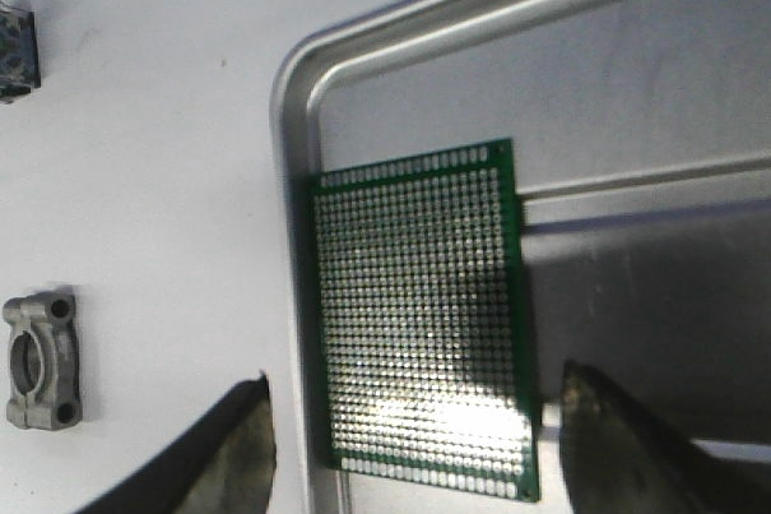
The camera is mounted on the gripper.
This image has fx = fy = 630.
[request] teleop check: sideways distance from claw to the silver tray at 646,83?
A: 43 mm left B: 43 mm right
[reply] B
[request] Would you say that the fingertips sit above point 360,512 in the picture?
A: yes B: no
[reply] A
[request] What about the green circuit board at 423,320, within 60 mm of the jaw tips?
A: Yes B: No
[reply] A
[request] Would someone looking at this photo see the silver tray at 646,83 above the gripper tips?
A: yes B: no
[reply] A
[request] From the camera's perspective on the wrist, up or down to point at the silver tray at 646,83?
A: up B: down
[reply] A
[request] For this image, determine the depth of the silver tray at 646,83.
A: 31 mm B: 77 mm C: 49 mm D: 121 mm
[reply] D
